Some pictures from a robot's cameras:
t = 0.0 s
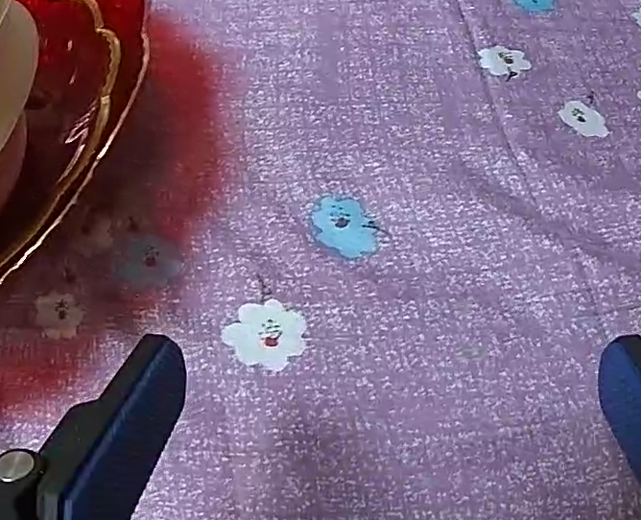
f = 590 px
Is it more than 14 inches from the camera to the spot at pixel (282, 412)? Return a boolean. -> false
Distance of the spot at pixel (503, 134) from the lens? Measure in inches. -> 8.1
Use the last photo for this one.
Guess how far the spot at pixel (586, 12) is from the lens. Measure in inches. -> 9.2
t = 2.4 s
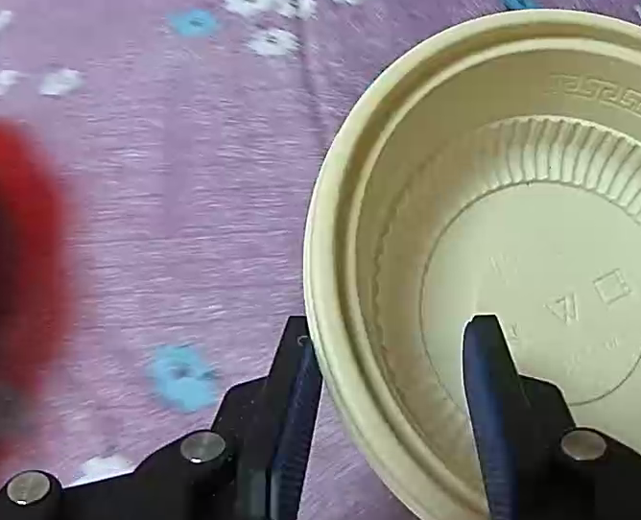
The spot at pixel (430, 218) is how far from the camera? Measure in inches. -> 6.0
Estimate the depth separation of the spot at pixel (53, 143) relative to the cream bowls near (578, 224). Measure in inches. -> 2.9
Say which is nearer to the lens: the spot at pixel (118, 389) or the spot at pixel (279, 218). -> spot at pixel (118, 389)
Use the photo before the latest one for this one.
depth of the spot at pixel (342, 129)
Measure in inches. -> 8.4
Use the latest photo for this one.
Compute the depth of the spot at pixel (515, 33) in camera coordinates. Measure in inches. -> 5.7
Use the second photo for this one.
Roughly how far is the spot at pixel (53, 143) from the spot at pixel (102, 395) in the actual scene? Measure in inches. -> 4.5
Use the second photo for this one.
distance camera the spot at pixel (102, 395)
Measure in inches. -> 7.2
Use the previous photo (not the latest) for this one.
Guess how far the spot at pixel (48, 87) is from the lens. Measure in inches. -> 8.9
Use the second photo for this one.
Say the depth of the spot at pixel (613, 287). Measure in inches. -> 6.1
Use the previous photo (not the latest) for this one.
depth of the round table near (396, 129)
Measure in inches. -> 8.3
